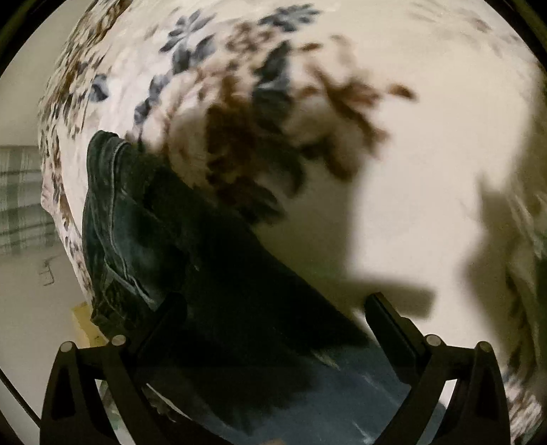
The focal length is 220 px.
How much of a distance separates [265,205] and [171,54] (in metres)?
0.143

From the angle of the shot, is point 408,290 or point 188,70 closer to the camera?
point 408,290

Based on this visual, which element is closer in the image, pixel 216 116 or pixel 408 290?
pixel 408 290

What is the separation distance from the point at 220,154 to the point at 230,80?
0.046 metres

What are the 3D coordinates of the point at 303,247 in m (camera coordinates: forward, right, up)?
(0.103, 0.014, -0.012)

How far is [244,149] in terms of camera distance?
0.352 ft

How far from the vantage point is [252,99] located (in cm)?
10.2

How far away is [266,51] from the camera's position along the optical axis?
3.75 inches

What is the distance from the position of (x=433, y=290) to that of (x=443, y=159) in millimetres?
62

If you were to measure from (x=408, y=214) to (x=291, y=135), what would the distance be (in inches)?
2.60

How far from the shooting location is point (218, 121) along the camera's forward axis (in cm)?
11.0

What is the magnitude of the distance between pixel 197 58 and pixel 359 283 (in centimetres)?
17.0

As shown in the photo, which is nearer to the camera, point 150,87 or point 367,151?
point 367,151

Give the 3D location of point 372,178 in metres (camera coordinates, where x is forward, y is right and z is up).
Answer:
(0.089, 0.044, 0.020)

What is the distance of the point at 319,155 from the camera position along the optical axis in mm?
95

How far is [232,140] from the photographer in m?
0.109

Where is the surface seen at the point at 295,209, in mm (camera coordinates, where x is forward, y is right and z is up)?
(102, 11, 6)

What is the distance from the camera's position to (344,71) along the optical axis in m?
0.085

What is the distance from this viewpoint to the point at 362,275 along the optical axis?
95 millimetres

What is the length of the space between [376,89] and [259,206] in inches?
3.34

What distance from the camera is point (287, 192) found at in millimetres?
102
